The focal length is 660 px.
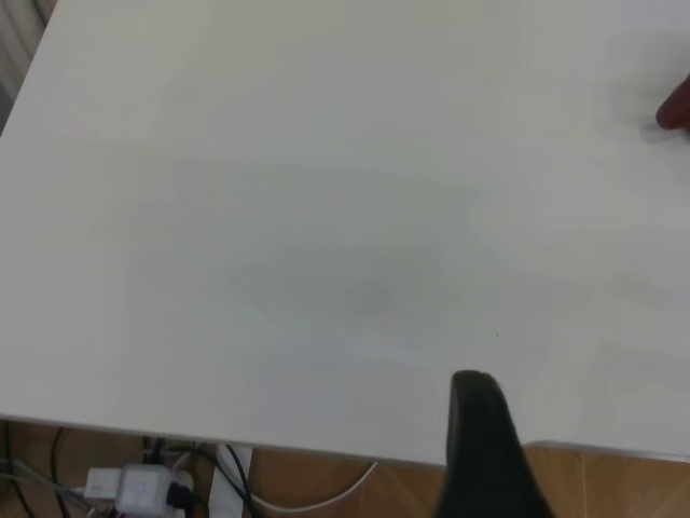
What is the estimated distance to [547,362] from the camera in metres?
0.491

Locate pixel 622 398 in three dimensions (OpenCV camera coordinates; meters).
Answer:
(0.195, 0.095, 0.481)

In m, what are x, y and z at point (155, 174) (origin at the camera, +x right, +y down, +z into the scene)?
(-0.163, -0.077, 0.550)

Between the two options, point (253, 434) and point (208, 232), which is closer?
point (253, 434)

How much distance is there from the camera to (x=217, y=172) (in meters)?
0.553

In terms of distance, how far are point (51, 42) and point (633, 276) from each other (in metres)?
0.545

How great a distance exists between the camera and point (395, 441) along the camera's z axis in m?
0.461

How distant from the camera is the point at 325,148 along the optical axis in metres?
0.567

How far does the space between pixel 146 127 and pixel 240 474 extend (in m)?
0.816

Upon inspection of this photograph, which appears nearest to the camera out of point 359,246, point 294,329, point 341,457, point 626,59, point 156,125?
point 341,457

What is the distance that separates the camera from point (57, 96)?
58.0 cm

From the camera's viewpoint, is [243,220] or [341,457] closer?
[341,457]

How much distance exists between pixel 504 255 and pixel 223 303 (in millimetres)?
224

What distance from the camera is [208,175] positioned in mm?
551

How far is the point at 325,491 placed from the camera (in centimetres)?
125.5

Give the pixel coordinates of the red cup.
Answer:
(677,106)

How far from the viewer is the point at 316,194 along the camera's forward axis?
547mm

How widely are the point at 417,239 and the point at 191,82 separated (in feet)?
0.819
